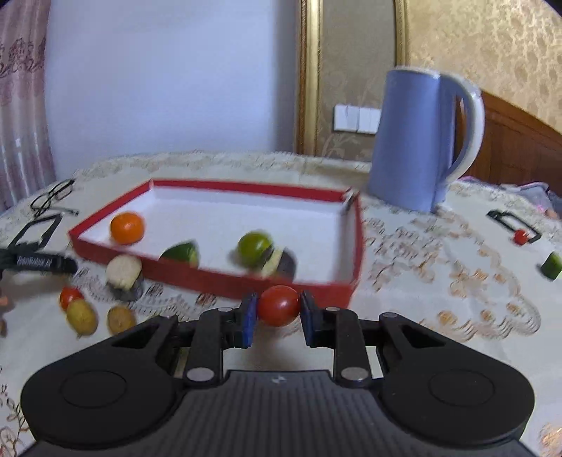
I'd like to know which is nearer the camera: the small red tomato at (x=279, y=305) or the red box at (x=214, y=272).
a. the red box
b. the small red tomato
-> b. the small red tomato
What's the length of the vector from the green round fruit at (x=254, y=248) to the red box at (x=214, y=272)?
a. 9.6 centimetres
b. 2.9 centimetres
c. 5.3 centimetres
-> c. 5.3 centimetres
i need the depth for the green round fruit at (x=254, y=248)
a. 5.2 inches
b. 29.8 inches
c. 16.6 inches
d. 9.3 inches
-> d. 9.3 inches
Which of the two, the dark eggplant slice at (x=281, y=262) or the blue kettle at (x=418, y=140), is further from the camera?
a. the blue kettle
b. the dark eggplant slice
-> a. the blue kettle
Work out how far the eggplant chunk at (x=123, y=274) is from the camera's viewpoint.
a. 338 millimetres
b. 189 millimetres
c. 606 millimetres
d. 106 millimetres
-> b. 189 millimetres
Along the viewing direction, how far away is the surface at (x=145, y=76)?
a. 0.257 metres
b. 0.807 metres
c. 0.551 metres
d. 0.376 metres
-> b. 0.807 metres
